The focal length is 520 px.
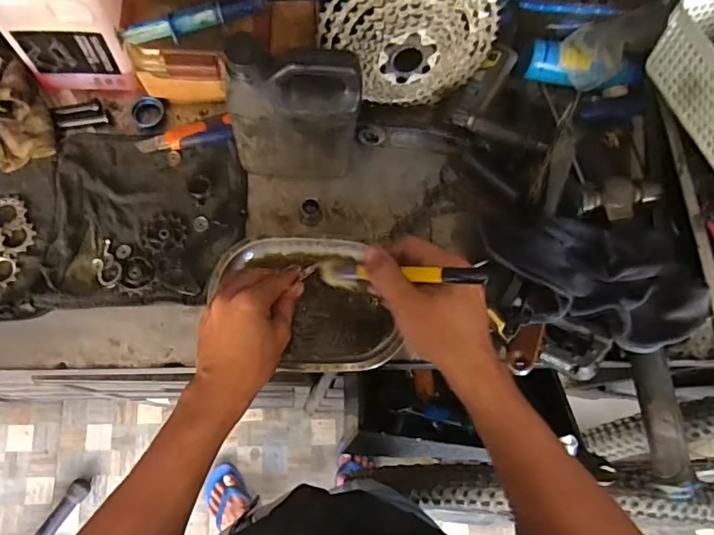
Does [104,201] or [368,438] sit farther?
[368,438]

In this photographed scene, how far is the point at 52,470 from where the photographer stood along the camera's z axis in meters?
1.24

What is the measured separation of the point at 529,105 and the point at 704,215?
23.0 centimetres

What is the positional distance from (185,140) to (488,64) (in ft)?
1.22

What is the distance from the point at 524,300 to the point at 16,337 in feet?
1.84

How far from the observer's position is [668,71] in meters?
0.60

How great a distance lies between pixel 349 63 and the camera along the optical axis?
0.47 metres

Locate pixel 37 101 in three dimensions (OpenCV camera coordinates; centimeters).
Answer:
(-37.1, -19.2, 57.9)

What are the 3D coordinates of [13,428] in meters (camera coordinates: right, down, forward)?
(-0.902, 0.423, 1.270)

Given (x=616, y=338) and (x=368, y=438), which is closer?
(x=616, y=338)

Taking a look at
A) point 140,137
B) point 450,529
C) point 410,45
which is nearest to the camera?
point 410,45

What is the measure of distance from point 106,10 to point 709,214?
2.169 feet

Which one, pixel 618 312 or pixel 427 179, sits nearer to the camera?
pixel 618 312

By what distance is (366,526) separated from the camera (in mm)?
397

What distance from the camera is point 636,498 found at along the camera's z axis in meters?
0.71

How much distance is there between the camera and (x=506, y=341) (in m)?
0.57

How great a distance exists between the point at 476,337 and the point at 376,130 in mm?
315

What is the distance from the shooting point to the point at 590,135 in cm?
68.8

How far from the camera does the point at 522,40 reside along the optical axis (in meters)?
0.66

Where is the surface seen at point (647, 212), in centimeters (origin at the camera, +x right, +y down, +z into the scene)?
(32.4, -6.1, 61.2)

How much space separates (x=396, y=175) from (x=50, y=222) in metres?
0.42

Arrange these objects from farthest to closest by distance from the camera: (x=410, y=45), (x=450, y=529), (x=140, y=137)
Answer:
(x=450, y=529) > (x=140, y=137) > (x=410, y=45)

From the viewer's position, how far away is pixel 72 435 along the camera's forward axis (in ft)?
4.09
